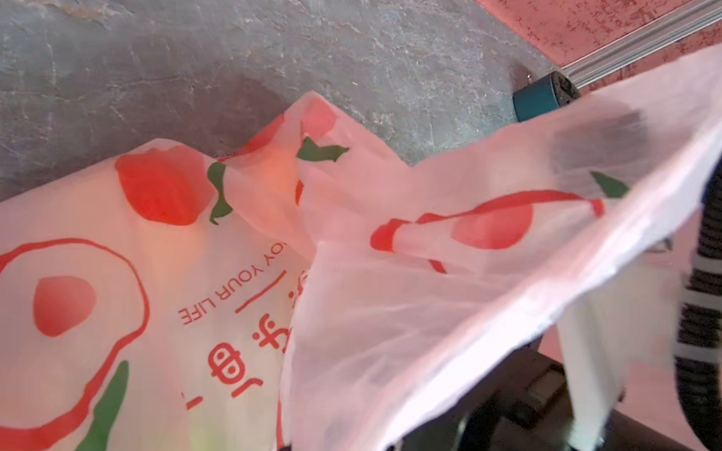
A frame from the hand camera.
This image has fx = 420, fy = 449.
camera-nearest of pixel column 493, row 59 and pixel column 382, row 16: pixel column 382, row 16
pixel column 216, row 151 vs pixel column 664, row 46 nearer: pixel column 216, row 151
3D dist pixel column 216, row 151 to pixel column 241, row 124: 1.2 inches
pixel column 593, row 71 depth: 32.7 inches
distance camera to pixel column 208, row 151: 10.5 inches
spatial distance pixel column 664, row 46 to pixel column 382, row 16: 22.3 inches
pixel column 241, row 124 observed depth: 11.4 inches
